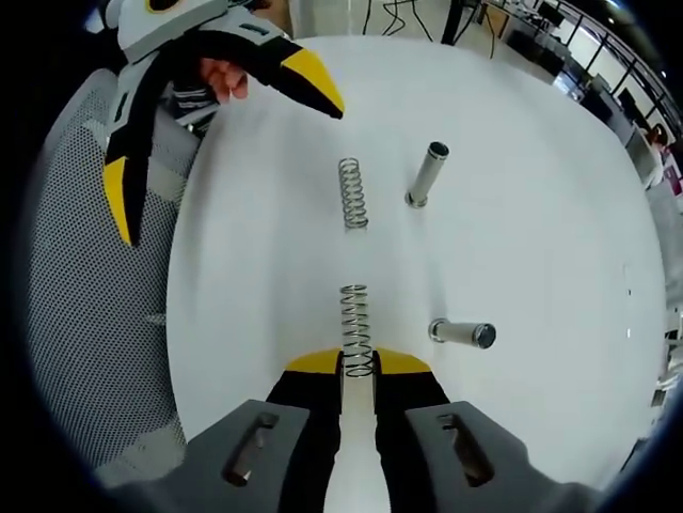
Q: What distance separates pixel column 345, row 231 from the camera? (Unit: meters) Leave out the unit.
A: 0.155
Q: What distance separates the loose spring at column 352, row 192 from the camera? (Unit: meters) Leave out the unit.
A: 0.163
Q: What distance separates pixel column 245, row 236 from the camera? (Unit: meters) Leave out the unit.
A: 0.156
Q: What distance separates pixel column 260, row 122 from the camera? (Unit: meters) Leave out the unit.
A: 0.193
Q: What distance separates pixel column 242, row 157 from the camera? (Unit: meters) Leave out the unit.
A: 0.179
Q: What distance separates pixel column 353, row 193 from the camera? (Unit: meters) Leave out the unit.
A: 0.162
